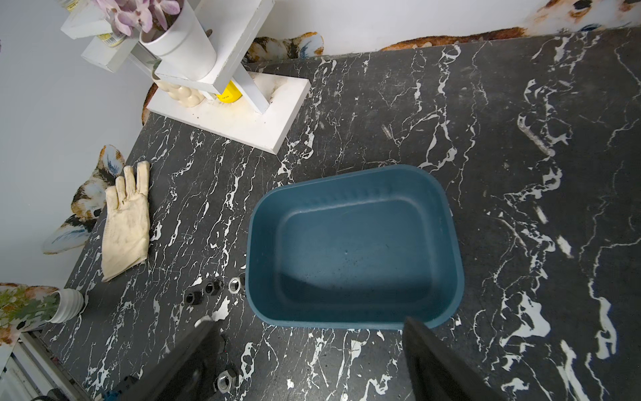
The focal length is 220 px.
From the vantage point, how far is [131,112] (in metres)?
0.669

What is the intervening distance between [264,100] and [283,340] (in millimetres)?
387

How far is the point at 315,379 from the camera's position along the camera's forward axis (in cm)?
28.6

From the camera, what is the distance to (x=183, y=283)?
1.346 ft

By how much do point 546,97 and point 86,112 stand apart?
93.9cm

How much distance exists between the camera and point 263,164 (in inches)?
16.83

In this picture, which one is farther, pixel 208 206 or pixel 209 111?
pixel 209 111

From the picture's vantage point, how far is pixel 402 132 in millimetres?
345

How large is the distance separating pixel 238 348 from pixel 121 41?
0.571 metres

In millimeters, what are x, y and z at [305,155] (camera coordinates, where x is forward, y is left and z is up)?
(399, 10, 79)

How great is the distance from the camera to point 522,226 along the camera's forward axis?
257 millimetres

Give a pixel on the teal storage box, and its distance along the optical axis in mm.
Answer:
(346, 249), 318 mm

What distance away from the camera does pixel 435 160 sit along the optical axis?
12.39 inches

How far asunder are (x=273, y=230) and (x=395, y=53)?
0.357 metres

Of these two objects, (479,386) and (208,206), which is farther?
(208,206)

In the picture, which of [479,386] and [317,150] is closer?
[479,386]

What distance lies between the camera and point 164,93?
24.02 inches

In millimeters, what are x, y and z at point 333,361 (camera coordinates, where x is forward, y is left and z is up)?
(285, -29, -187)
